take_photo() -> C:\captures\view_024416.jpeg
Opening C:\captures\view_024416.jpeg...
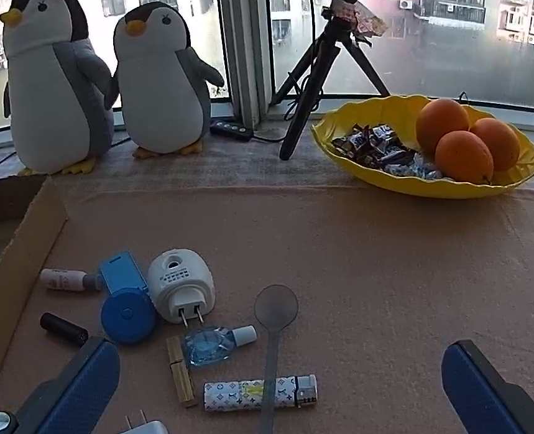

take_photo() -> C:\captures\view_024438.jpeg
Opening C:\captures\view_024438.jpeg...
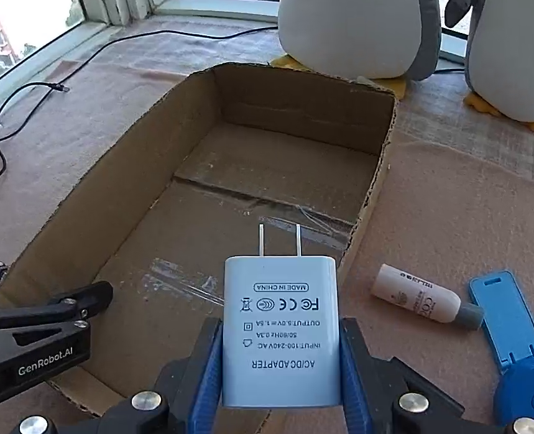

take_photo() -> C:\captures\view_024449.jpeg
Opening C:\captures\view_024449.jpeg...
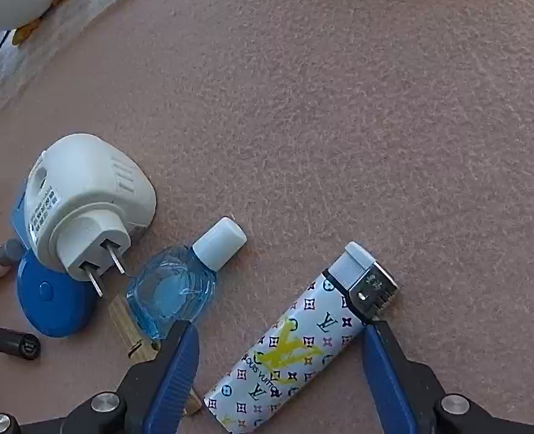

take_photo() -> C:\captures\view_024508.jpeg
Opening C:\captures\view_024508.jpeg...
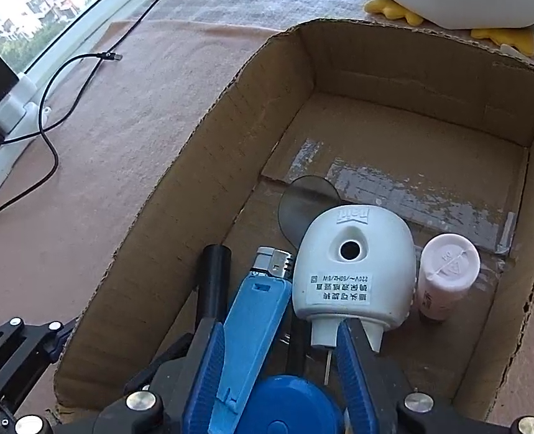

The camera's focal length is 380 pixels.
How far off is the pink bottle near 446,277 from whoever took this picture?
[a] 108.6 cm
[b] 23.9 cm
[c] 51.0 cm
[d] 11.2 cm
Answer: d
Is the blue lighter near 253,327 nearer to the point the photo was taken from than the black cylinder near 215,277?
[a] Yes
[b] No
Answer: a
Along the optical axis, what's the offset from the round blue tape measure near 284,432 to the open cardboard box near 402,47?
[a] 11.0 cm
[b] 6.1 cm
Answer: b
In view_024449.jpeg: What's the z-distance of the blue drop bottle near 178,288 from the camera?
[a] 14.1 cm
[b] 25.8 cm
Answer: a
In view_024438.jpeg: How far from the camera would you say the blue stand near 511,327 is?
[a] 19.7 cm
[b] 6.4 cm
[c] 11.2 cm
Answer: a
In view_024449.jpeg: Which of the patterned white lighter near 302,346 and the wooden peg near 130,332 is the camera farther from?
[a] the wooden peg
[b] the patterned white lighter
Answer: a
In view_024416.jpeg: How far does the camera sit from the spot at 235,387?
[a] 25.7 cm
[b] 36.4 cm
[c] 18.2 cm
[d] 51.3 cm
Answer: a
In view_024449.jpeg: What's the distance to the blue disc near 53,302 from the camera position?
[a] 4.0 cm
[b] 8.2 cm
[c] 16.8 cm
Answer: c
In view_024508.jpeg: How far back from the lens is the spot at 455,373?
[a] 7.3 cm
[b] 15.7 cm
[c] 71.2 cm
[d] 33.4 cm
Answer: b
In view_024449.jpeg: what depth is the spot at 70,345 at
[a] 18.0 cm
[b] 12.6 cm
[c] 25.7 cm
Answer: a
